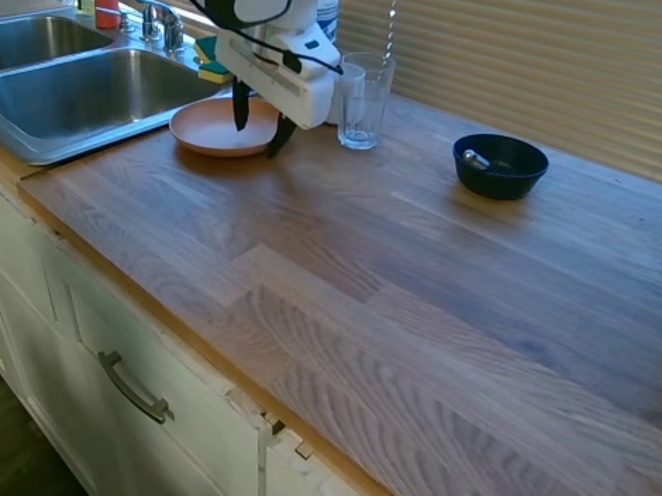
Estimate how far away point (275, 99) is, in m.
0.745
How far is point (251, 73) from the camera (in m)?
0.762
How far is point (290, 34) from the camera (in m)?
0.669
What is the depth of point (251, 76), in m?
0.764
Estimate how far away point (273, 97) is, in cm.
74.6
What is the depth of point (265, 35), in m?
0.675
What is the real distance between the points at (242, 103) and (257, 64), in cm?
9.1
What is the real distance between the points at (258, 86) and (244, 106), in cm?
7.7
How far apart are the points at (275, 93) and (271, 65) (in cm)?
4.2
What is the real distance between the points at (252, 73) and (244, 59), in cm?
2.3
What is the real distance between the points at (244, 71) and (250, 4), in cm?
18.9
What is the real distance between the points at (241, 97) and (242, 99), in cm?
0.5
